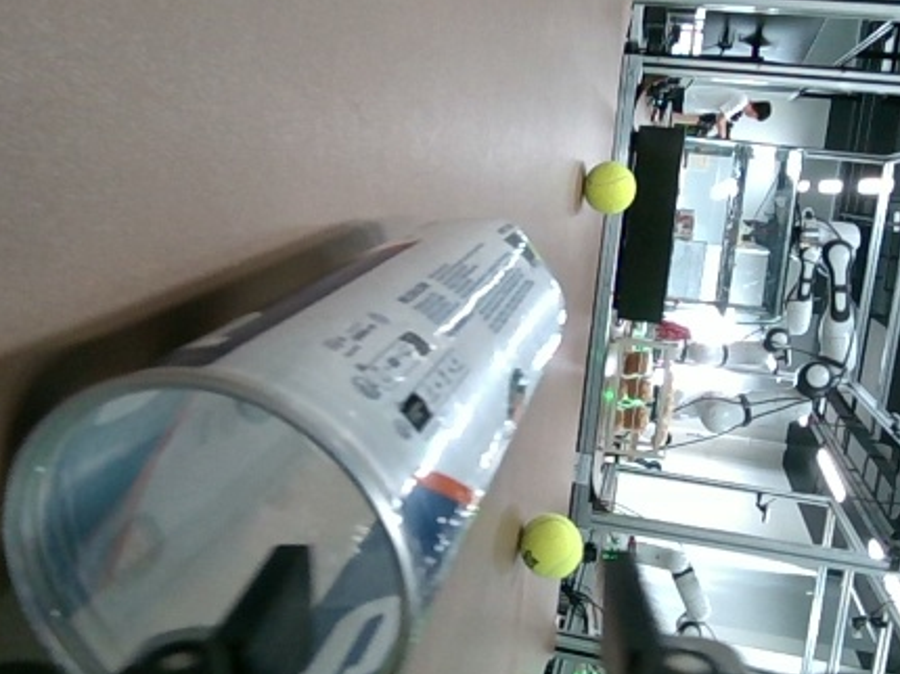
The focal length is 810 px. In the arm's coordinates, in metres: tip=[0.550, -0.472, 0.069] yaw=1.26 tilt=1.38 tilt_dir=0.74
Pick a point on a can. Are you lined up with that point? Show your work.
Can: at (340, 425)
Spot straight below the gripper: (354, 598)
Offset right in the picture ~ 0.000 m
Offset up in the picture ~ 0.048 m
Picture right, in the arm's axes = (cos(yaw), sin(yaw)) = (cos(1.26), sin(1.26)) = (0.306, 0.952)
Picture up, in the arm's axes = (-sin(yaw), cos(yaw)) = (-0.952, 0.306)
Move = offset right * picture right + offset up * picture up = 0.000 * (0.306, 0.952) + 0.048 * (-0.952, 0.306) = (-0.046, 0.015) m
Target = tip + move = (0.550, -0.472) + (-0.046, 0.015) = (0.504, -0.457) m
Length of the move = sqrt((-0.046)**2 + 0.015**2) = 0.048 m
Lined up (within 0.02 m)? 0.048 >= 0.02, so no
